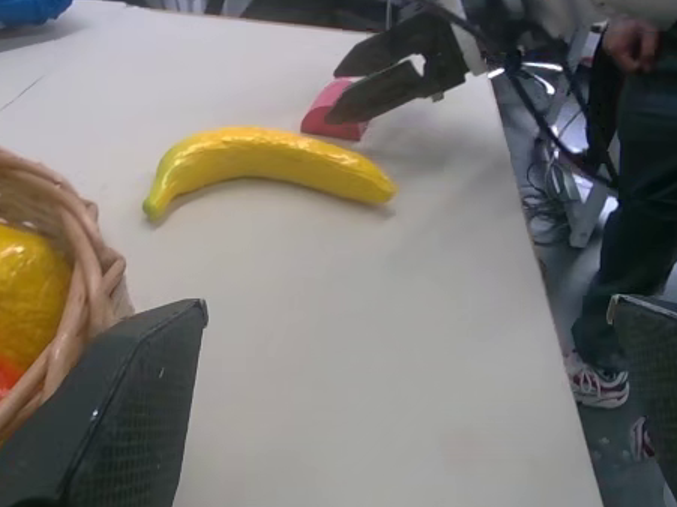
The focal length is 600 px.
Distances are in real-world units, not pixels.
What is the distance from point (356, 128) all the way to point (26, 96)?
0.876 ft

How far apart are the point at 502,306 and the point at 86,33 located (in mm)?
501

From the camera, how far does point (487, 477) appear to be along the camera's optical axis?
237 millimetres

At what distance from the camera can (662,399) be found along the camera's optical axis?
0.280 feet

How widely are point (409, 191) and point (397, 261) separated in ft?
0.246

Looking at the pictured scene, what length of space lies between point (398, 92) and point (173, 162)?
162mm

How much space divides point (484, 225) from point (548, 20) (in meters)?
0.140

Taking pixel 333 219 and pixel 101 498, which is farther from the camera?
pixel 333 219

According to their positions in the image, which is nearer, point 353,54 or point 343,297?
point 343,297

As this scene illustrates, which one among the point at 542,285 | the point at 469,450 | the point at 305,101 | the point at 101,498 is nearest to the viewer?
the point at 101,498

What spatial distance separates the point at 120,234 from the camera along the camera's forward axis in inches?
13.50

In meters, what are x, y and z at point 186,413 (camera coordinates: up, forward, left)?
(-0.024, 0.090, 0.023)

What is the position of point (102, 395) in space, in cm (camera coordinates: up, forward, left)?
(-1.6, 6.6, 2.6)

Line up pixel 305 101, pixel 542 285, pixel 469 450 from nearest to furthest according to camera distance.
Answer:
1. pixel 469 450
2. pixel 542 285
3. pixel 305 101

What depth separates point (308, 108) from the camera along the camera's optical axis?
482 mm

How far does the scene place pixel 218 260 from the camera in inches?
13.08

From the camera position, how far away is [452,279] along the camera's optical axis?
33.5 cm

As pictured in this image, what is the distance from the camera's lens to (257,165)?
38.3cm

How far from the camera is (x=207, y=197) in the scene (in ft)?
1.241

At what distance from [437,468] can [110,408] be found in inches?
7.79

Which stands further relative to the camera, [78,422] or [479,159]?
[479,159]

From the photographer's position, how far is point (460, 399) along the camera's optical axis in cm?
26.7

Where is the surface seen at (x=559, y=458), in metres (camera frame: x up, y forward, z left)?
(-0.087, 0.248, -0.094)
